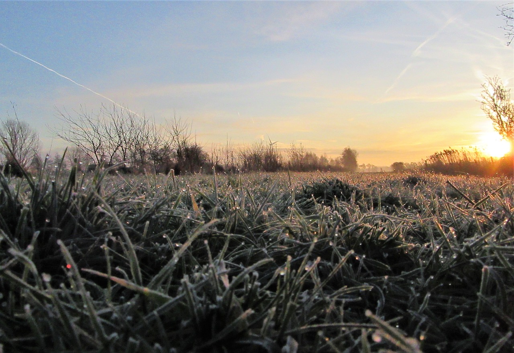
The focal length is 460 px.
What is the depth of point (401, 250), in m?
0.97
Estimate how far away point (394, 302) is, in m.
0.84
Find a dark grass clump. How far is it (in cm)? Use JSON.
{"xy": [329, 192], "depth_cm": 161.8}
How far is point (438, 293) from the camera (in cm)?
86.9
